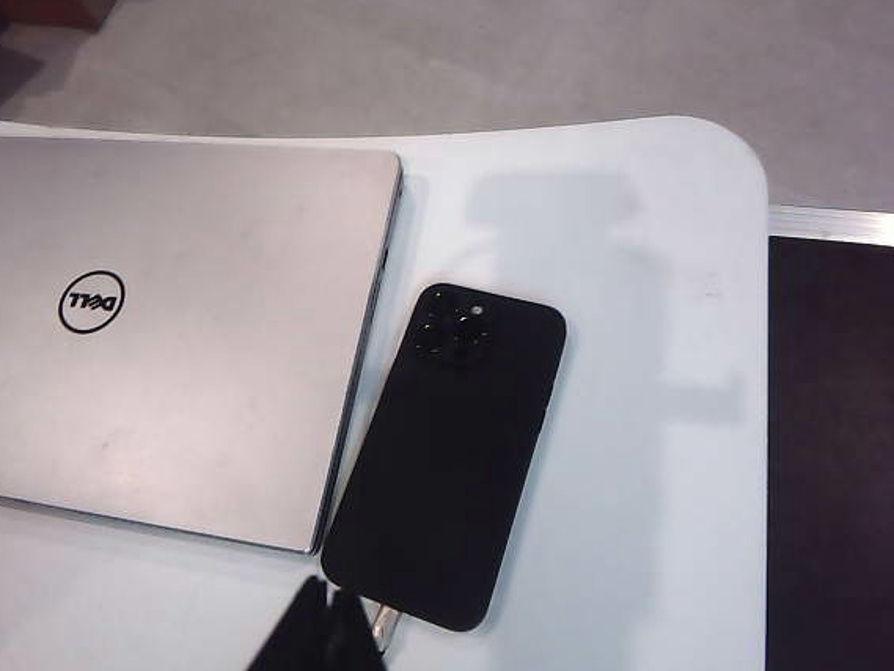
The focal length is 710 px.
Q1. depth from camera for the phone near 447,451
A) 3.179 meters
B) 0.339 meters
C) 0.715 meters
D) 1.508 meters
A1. B) 0.339 meters

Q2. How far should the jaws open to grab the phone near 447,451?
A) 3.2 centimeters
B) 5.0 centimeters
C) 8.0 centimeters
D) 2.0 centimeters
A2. C) 8.0 centimeters

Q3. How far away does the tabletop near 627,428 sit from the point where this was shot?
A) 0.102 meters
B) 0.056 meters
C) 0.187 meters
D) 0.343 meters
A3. D) 0.343 meters

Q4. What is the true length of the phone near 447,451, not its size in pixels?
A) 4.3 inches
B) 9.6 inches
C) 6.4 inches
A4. C) 6.4 inches

